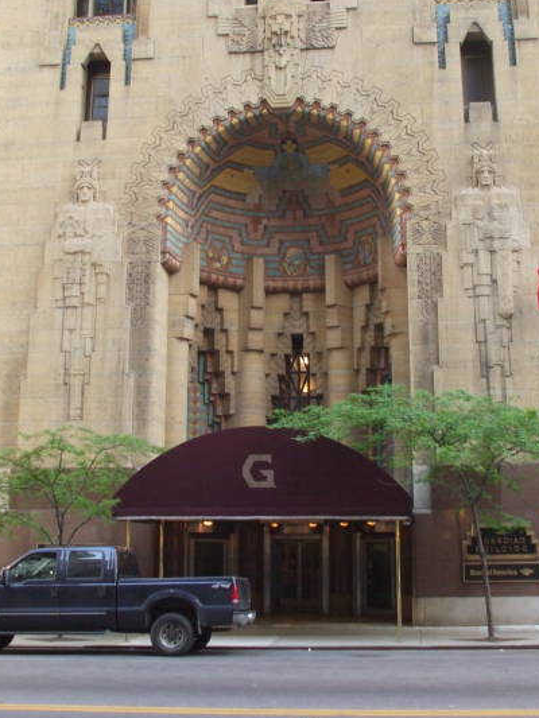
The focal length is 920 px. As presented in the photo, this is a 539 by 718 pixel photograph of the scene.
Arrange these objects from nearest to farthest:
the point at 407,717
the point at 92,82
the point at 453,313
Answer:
1. the point at 407,717
2. the point at 453,313
3. the point at 92,82

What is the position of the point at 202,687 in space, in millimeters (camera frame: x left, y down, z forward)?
(810, 4007, 11413)

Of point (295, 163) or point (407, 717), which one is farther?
point (295, 163)

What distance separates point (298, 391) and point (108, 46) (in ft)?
42.1

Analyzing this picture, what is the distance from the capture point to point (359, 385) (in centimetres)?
2957

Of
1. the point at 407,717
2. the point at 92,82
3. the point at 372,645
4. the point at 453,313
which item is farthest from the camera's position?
the point at 92,82

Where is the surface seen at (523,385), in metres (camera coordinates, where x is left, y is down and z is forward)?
(-6.75, 0.72, 24.22)

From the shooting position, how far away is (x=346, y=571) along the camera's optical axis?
2773 cm

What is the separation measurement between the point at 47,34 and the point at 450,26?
41.8 feet

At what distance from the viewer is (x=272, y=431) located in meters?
21.9

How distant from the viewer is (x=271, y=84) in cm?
2727

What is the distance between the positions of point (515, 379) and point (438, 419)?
457 cm

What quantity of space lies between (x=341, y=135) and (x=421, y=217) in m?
3.89

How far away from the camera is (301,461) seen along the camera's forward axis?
71.0ft

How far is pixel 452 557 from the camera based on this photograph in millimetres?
23881

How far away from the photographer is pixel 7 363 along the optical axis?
2684cm

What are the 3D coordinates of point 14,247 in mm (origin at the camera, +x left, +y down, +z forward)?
(7666, -3366, 27602)

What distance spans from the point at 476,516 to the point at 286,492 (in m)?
4.37

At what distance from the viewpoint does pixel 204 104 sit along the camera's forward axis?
27.6 m

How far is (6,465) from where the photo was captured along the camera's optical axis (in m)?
24.9

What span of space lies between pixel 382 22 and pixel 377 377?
1110 cm

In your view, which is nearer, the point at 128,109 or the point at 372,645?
the point at 372,645

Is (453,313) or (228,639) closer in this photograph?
(228,639)
